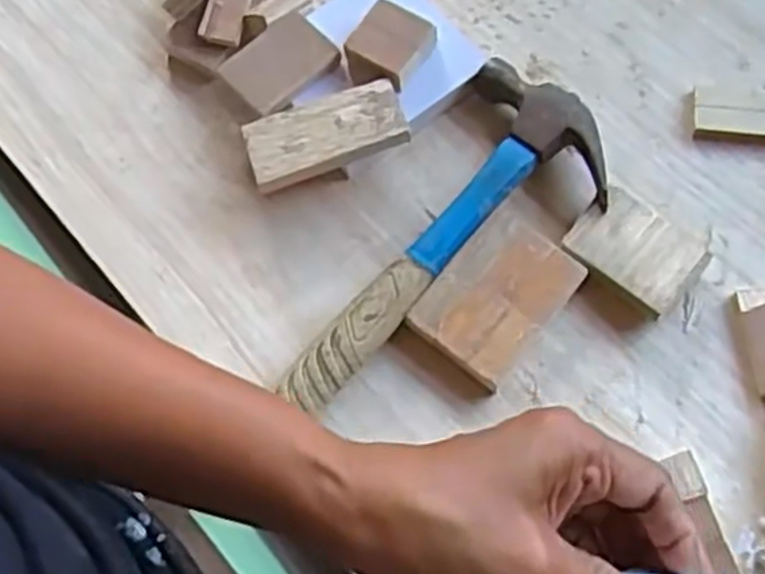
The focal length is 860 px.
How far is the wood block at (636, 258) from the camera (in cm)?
47.0
